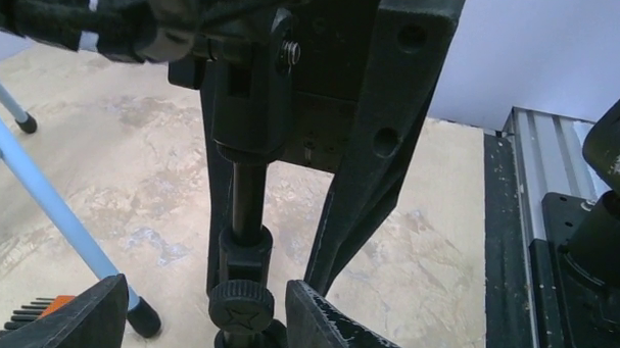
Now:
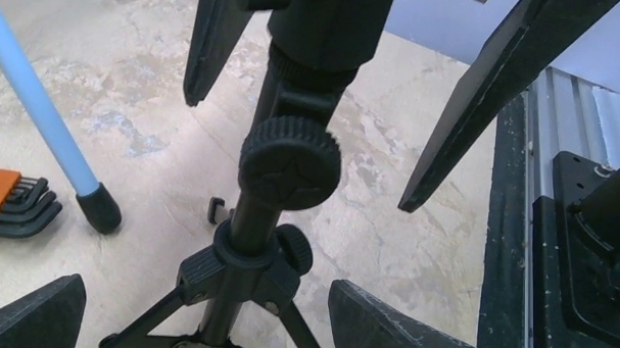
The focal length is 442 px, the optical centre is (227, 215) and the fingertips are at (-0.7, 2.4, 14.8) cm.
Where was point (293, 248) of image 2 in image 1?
[278, 340]
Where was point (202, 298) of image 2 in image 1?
out of view
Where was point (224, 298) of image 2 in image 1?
out of view
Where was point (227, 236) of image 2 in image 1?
[223, 342]
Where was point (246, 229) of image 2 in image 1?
[235, 337]
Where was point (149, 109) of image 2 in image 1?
[172, 220]
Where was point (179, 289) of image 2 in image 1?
out of view
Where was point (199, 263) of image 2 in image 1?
out of view
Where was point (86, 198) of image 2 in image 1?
[130, 311]
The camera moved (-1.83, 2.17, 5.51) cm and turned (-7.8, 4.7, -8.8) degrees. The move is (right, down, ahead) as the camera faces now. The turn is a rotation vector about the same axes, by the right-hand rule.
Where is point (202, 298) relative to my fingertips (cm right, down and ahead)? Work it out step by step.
Same point in image 1: out of view, so can't triangulate
Depth ~ 15.7 cm
Right of the camera = (x - centre x) * depth / focal length = (202 - 227) * 15.7 / 442 = -0.9 cm
Down from the camera = (y - centre y) * depth / focal length = (298 - 215) * 15.7 / 442 = 2.9 cm
From the fingertips = (right, down, depth) - fingertips = (-0.9, 2.9, 15.7) - (-0.7, 2.4, 14.8) = (-0.2, 0.5, 0.9) cm
If I closed now, would that point be between the fingertips? yes
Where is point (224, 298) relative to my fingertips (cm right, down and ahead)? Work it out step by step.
Same point in image 1: out of view, so can't triangulate
Depth ~ 16.1 cm
Right of the camera = (x - centre x) * depth / focal length = (224 - 227) * 16.1 / 442 = -0.1 cm
Down from the camera = (y - centre y) * depth / focal length = (298 - 215) * 16.1 / 442 = 3.0 cm
From the fingertips = (right, down, depth) - fingertips = (-0.1, 3.0, 16.1) - (-0.7, 2.4, 14.8) = (0.6, 0.6, 1.3) cm
If I closed now, would that point be between the fingertips? maybe
